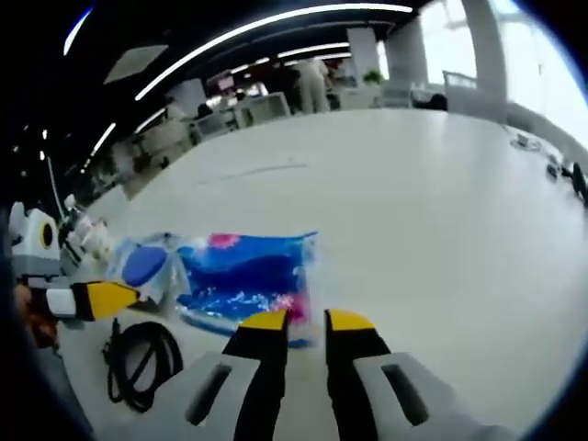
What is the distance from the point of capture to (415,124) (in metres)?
0.461

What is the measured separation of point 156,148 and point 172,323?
15.683 feet

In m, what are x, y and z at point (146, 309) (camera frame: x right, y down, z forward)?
(-0.188, 0.102, 0.158)

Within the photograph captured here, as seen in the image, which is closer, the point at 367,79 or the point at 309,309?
the point at 309,309

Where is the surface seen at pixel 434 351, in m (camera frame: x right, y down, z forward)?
(0.088, 0.087, 0.089)

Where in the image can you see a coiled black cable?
[139, 363]

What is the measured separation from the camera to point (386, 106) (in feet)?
7.783

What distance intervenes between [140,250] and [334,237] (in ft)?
1.004

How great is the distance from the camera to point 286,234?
21.1 cm

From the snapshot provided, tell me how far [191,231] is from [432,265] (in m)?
0.308

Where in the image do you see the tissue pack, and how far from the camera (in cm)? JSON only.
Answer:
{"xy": [241, 278], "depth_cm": 14.9}

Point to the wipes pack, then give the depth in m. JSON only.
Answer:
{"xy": [142, 266], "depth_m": 0.199}

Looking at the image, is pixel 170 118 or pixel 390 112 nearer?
pixel 390 112

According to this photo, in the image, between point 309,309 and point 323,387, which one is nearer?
point 323,387

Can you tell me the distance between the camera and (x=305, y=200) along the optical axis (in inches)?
9.96

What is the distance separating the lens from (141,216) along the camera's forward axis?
14.79 inches

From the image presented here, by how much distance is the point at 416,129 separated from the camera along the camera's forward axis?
1.395 feet

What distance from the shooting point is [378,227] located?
190mm

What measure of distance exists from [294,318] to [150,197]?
0.597 m

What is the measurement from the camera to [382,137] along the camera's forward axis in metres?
0.396
